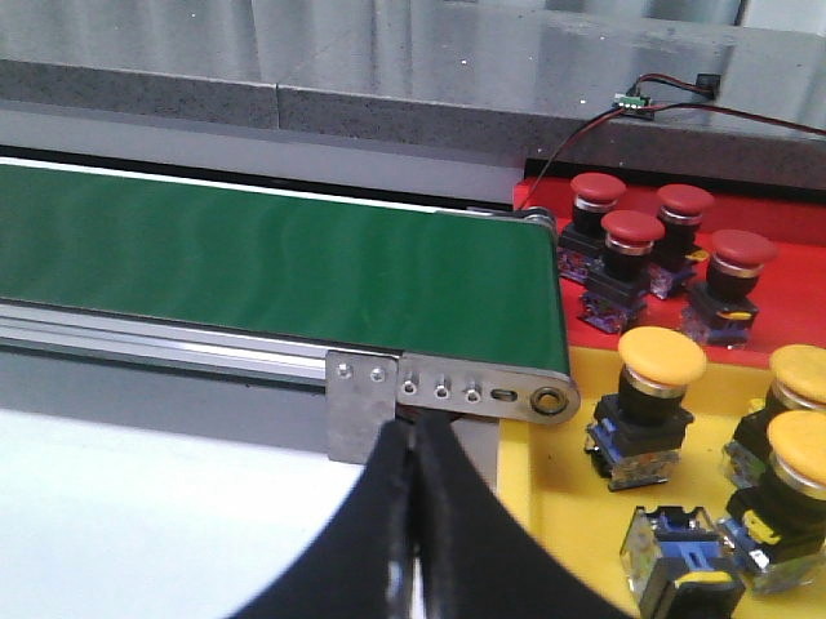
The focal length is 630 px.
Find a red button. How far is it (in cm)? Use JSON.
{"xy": [687, 200], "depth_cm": 42.7}
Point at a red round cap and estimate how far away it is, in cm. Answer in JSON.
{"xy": [595, 186], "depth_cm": 44.2}
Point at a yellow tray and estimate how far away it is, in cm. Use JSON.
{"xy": [551, 489], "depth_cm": 31.0}
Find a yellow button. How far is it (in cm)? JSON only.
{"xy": [658, 353], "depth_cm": 28.2}
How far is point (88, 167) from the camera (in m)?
0.65
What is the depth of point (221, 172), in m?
0.64
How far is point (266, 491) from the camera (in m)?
0.31
